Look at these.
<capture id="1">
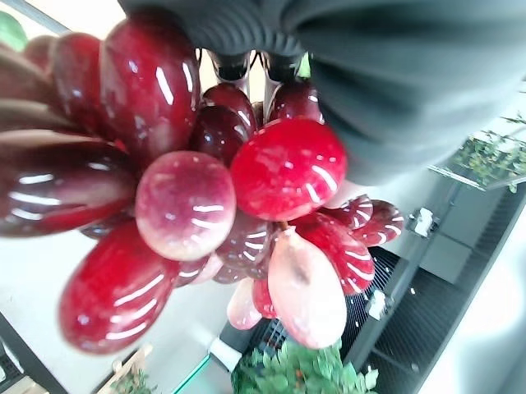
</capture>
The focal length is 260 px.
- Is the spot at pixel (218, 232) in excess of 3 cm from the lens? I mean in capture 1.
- Yes.
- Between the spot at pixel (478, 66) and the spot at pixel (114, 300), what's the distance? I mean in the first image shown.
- 9.1 cm.
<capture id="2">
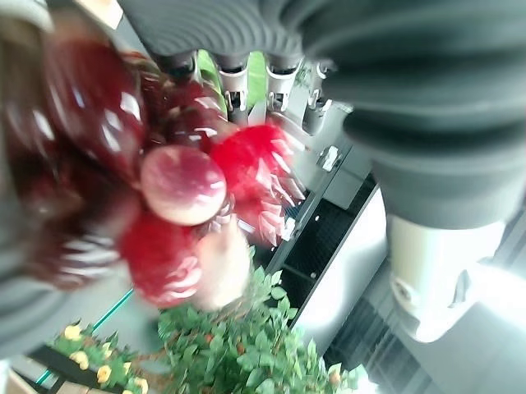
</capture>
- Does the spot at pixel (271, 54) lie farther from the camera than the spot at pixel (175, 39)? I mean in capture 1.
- Yes.
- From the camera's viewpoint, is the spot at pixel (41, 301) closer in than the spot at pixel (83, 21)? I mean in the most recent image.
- No.
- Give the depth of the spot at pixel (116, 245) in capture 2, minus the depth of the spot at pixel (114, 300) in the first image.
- 4.0 cm.
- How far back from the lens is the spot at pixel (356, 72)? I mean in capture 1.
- 5.6 cm.
